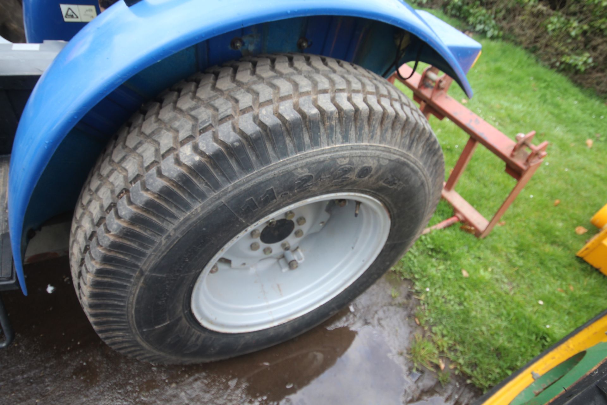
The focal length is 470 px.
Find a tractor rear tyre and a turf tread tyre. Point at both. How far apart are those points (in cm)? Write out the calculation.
Tractor rear tyre: at (249, 206), depth ≈ 109.3 cm
Turf tread tyre: at (218, 157), depth ≈ 101.0 cm
Offset in the image plane ≈ 12.0 cm
Depth offset = 109.3 − 101.0 = 8.3 cm
Straight-line distance = √(offset in the image plane² + depth offset²) = √(12.0² + 8.3²) = 14.6 cm
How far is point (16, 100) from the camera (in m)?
1.274
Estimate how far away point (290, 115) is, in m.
1.042
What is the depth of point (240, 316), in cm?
148.2
